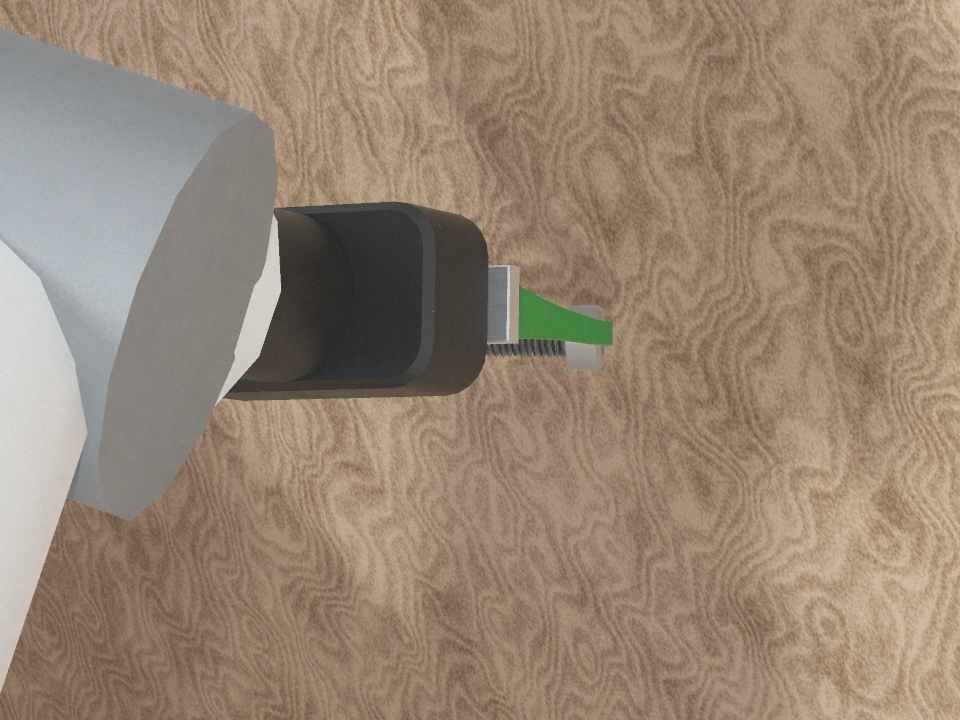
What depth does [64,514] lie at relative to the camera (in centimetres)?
163.1

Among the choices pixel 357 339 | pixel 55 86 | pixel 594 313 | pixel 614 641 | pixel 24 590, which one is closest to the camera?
pixel 24 590

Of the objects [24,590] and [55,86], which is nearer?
[24,590]

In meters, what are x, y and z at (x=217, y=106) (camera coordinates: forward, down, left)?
(0.890, -0.057, 0.059)

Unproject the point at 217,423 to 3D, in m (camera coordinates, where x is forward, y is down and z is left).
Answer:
(1.468, 0.024, 0.097)

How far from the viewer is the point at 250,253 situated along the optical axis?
92.9cm

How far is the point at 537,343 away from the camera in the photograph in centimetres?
112.6

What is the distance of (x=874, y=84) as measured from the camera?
103.7 cm

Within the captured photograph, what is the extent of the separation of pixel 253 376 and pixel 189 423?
7.8cm

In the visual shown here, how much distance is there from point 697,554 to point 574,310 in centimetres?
11.9

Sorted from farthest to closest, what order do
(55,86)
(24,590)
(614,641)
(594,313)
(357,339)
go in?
(614,641), (594,313), (357,339), (55,86), (24,590)

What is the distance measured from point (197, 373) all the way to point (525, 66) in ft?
0.950

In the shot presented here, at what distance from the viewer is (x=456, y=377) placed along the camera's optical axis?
3.347 feet

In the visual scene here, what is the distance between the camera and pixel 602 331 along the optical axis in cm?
110.9

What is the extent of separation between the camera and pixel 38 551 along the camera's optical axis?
828 mm

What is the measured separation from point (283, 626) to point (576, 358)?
394 millimetres

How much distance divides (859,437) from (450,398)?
22.9 centimetres

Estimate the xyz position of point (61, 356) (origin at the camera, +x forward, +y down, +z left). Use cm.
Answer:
(85.3, -0.1, 9.0)

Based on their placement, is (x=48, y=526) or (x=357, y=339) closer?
(x=48, y=526)

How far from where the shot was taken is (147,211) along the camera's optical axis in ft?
2.813

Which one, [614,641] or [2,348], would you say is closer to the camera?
[2,348]

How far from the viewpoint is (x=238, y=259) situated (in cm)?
92.1

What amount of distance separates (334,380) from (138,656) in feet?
2.056
